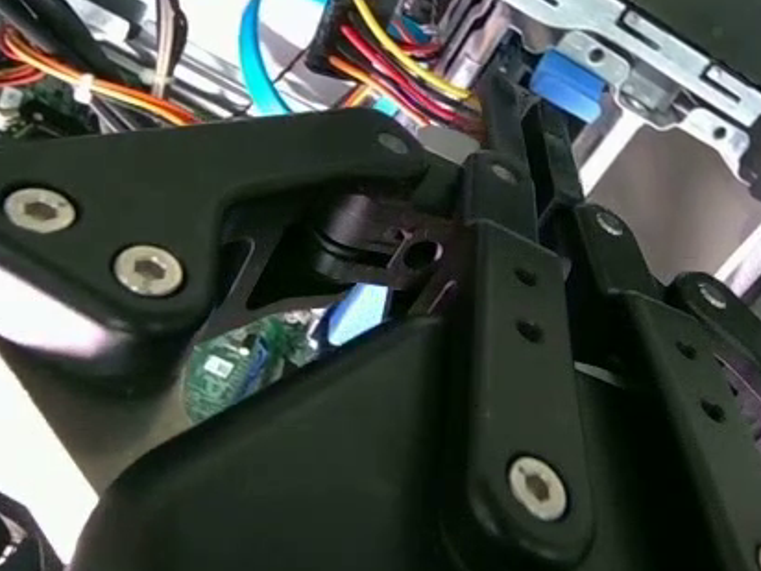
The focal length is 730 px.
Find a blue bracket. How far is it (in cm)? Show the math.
Position in the image: (571, 85)
Opposite edges: (535, 66), (599, 104)
Apparent span = √((599 − 535)² + (104 − 66)²) = 74 px
Physical span ≈ 1.6 cm
Distance from the camera = focal length × physical span / apparent span = 730 × 1.6 / 74 = 15.8 cm
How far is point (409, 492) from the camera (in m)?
0.066
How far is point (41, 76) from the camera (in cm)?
28.4
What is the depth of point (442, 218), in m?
0.118
